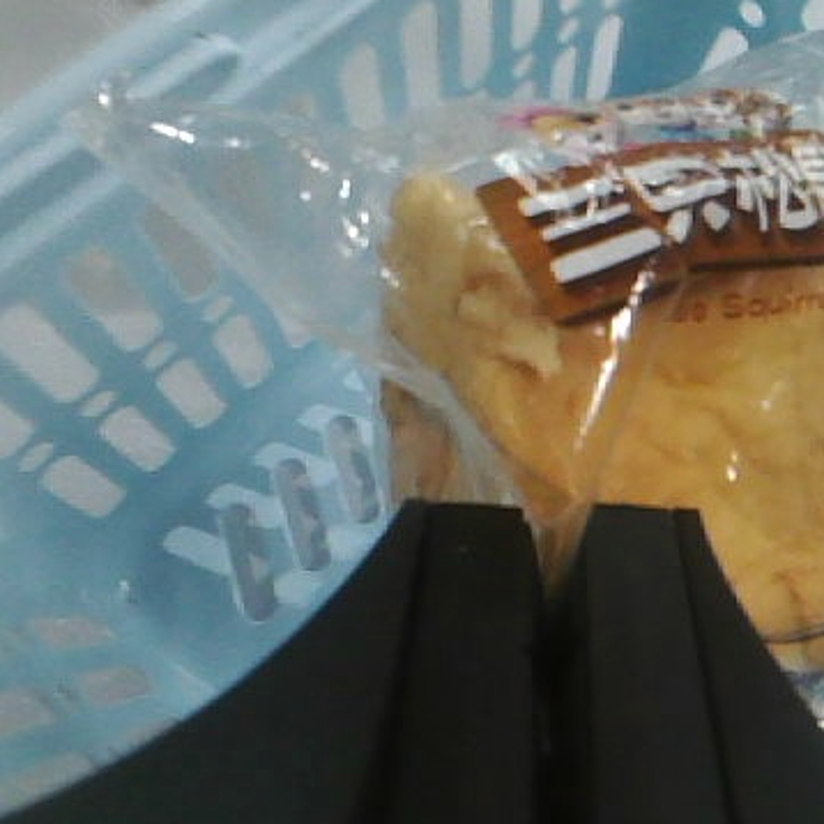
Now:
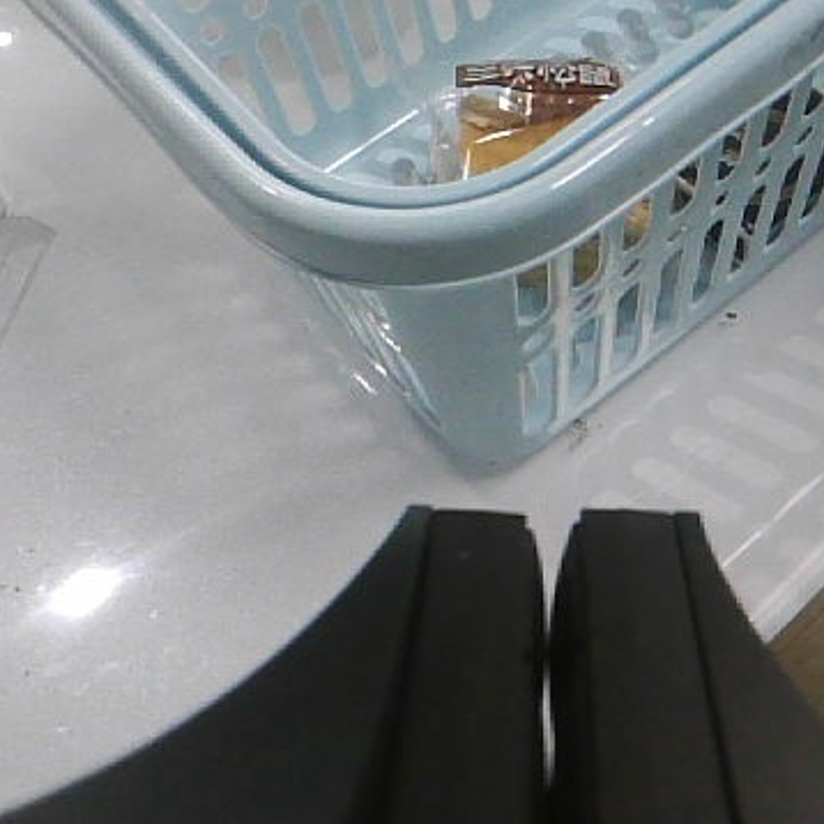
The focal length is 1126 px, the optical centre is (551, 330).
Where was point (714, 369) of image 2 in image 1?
hidden
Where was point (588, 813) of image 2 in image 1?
on the gripper
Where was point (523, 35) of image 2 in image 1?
hidden
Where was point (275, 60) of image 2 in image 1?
[124, 432]
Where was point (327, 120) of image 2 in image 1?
[191, 443]
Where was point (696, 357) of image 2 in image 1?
hidden
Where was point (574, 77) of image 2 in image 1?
hidden
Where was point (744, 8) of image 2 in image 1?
out of view
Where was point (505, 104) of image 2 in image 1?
hidden
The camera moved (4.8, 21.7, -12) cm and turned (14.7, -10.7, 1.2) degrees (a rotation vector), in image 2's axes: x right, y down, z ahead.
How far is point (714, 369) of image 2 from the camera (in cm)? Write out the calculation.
Match in image 1: hidden, so can't triangulate
Depth ~ 42.8 cm
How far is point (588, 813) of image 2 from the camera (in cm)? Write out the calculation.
Match in image 1: it moves with the camera, so can't triangulate
Depth ~ 7.2 cm
